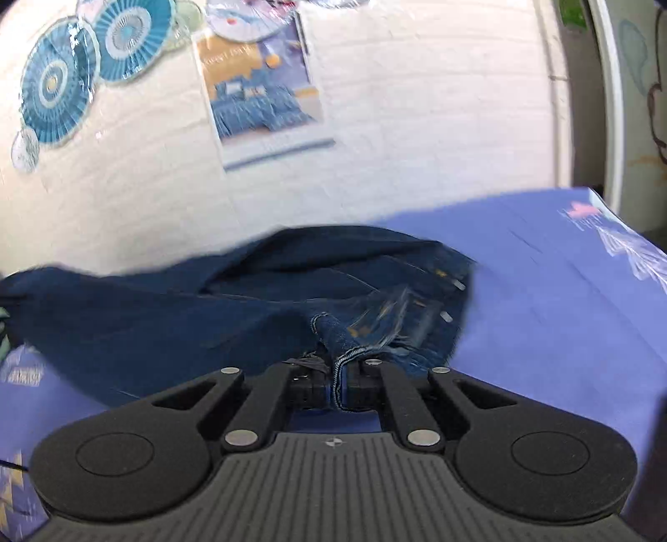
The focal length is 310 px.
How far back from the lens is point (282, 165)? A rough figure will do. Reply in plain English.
Its depth is about 51 cm.

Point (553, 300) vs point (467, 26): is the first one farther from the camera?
no

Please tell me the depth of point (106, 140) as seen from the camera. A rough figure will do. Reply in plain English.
44 cm, roughly.

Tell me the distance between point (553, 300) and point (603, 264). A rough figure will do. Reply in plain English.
Close to 12 cm.

